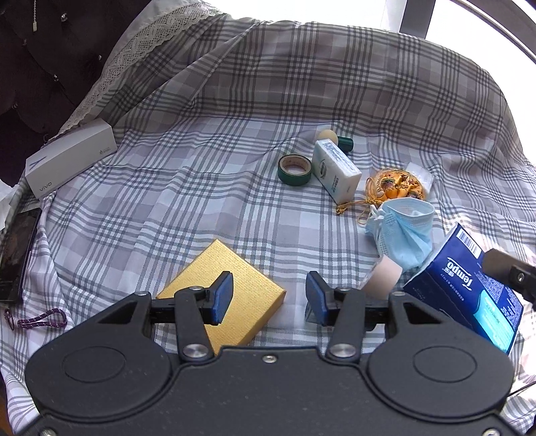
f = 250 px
- the white box near <335, 171> measured length: 3.4 inches
- deeper object, the white box near <335, 171> vs the blue Tempo tissue pack near <451, 282>: the white box
- distance from camera to the green tape roll near <294, 168>: 14.0 inches
- the blue Tempo tissue pack near <451, 282>–the white box near <335, 171> distance: 7.3 inches
